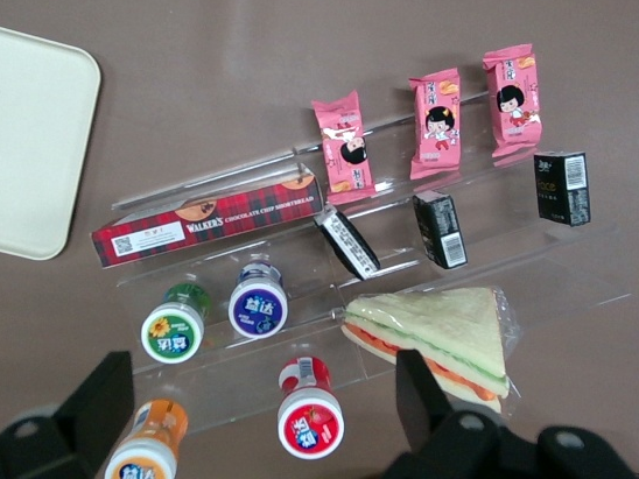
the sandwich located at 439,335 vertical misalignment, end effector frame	8.6 cm down
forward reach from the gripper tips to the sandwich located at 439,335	20.8 cm
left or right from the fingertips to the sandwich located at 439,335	right
